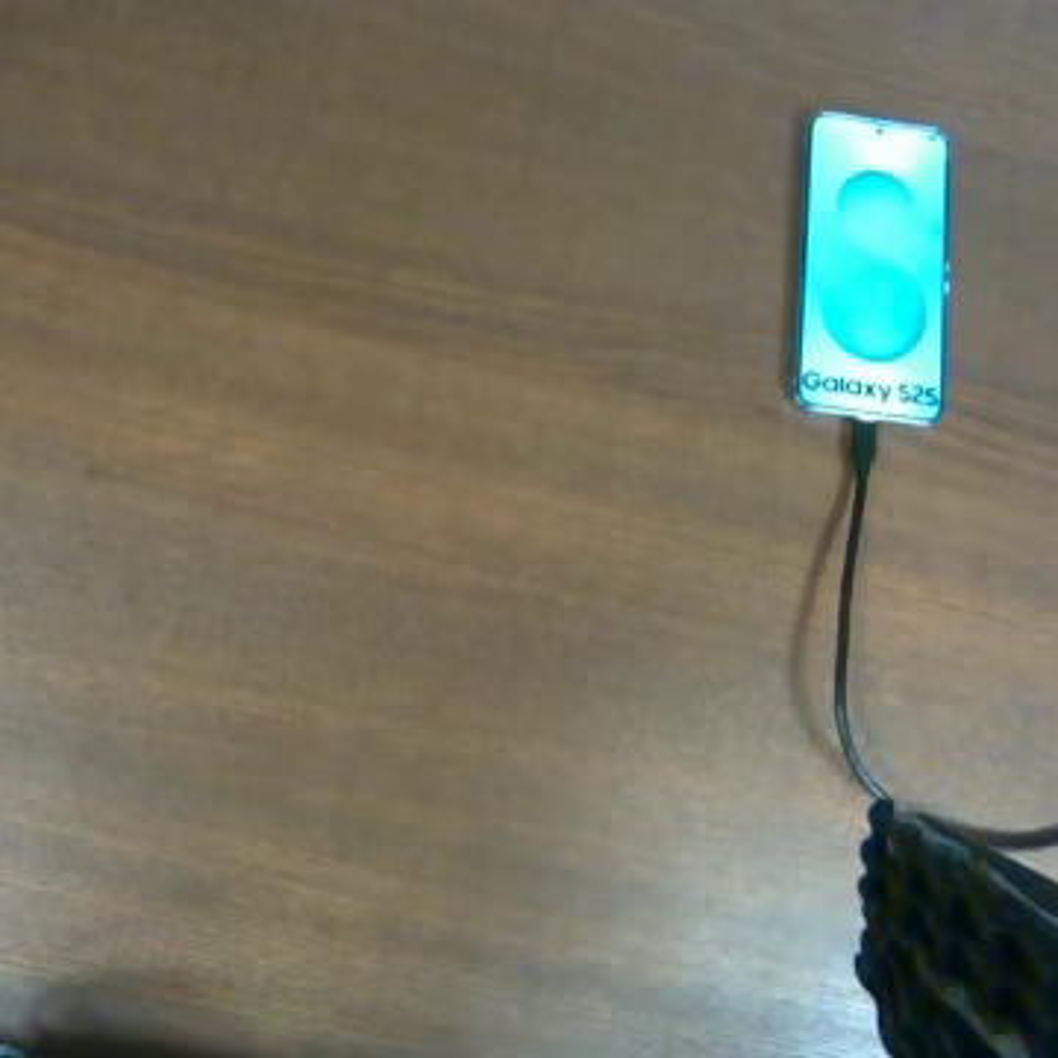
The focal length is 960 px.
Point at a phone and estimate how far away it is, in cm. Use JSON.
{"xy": [877, 254], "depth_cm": 44.3}
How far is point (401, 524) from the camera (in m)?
0.408
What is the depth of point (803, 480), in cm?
43.0
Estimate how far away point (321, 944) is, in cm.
38.1
